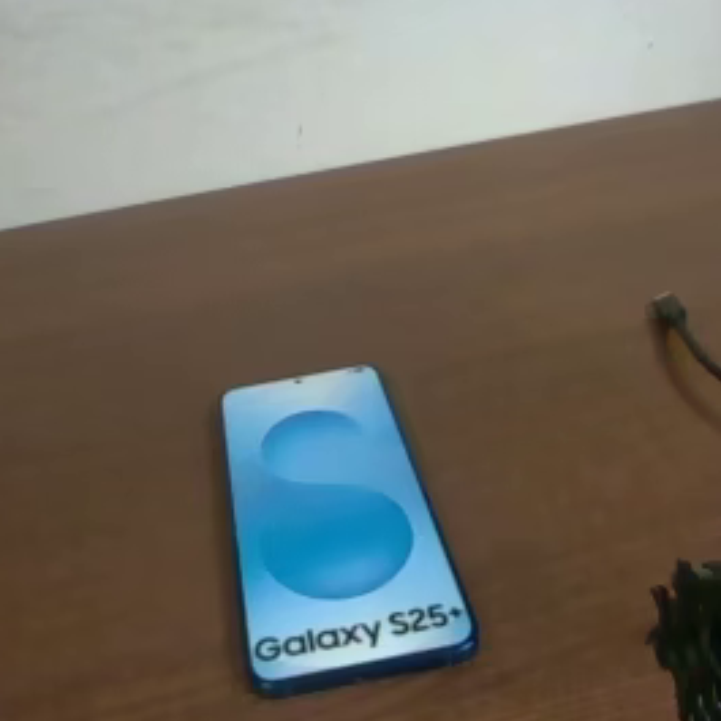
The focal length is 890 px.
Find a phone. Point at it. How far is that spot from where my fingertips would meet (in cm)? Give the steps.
Where the fingertips would meet: at (268, 601), depth: about 9.5 cm
Phone: at (349, 586), depth: about 30.3 cm
Forward = object depth - fingertip depth = 30.3 - 9.5 = 20.8 cm
Right of the fingertips: about 2.6 cm
Down from the fingertips: about 6.9 cm
Straight-line distance = sqrt(forward^2 + right^2 + down^2) = sqrt(20.8^2 + 2.6^2 + 6.9^2) = 22.1 cm
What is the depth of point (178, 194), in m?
0.628
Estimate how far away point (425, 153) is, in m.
0.645
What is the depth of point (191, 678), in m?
0.288
